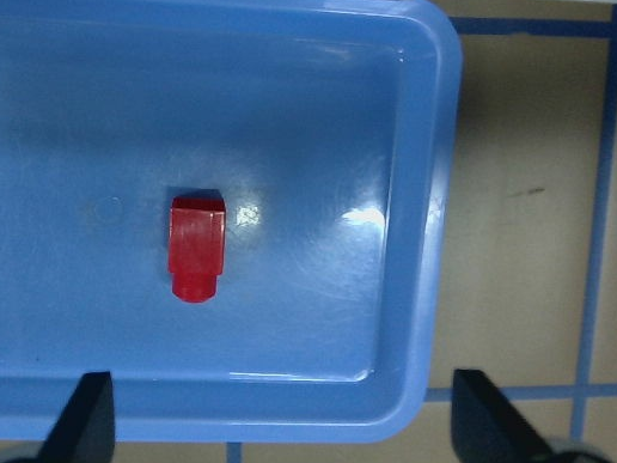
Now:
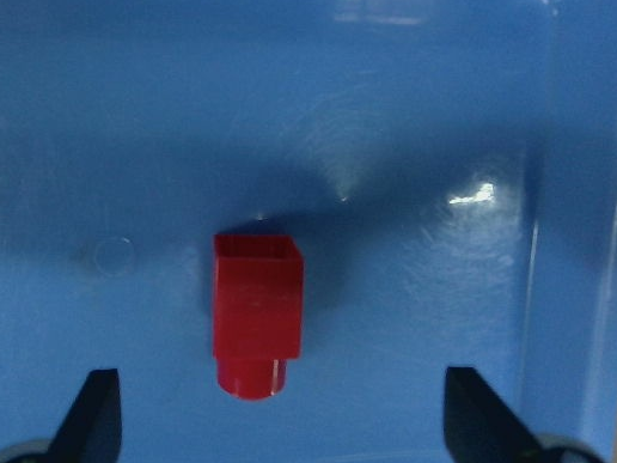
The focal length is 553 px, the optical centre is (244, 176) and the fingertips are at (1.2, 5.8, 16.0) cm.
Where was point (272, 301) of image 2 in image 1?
[206, 235]
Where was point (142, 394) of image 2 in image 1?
[124, 301]
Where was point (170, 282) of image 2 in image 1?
[144, 227]
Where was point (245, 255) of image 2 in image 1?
[191, 208]
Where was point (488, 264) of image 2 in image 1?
[358, 227]
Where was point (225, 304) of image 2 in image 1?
[177, 237]
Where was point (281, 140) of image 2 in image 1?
[221, 137]
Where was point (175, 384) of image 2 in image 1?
[145, 295]
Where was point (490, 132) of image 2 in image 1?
[360, 139]
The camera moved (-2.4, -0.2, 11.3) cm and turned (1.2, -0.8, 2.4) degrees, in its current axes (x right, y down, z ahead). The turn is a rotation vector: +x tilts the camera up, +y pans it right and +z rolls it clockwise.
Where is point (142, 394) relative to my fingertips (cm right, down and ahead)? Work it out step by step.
Match in image 1: (124, 301)
Lens distortion: small
With the camera's turn undone = (124, 301) rotated by (-1.2, 0.8, -2.4) degrees = (137, 318)
Disparity in y = 318 - 394 = -76 px
Pixels from centre = 318 - 176 = 142 px
Depth = (focal length * move down - pixels from centre * move ahead) / disparity = (553 * (-0.2) - 142 * 11.3) / (-76) = (-110.6 - 1604.6) / (-76) = -1715.2 / (-76) = 22.6 cm
Right of the camera = (x - centre x) * depth / focal length = (142 - 244) * 22.6 / 553 = -4.2 cm
Down from the camera = (y - centre y) * depth / focal length = (394 - 176) * 22.6 / 553 = 8.9 cm
Offset = (right, down, depth) - fingertips = (-4.2, 8.9, 22.6) - (1.2, 5.8, 16.0) = (-5.4, 3.1, 6.6) cm
Is that point where the fingertips would close? no
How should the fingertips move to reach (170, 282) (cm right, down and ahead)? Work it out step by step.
Match in image 1: (144, 227)
Lens distortion: small
With the camera's turn undone = (144, 227) rotated by (-1.2, 0.8, -2.4) degrees = (154, 243)
Disparity in y = 243 - 282 = -39 px
Pixels from centre = 243 - 176 = 67 px
Depth = (focal length * move down - pixels from centre * move ahead) / disparity = (553 * (-0.2) - 67 * 11.3) / (-39) = (-110.6 - 757.1) / (-39) = -867.7 / (-39) = 22.2 cm
Right of the camera = (x - centre x) * depth / focal length = (170 - 244) * 22.2 / 553 = -3.0 cm
Down from the camera = (y - centre y) * depth / focal length = (282 - 176) * 22.2 / 553 = 4.3 cm
Offset = (right, down, depth) - fingertips = (-3.0, 4.3, 22.2) - (1.2, 5.8, 16.0) = (-4.2, -1.5, 6.2) cm
Is that point where the fingertips would close? no
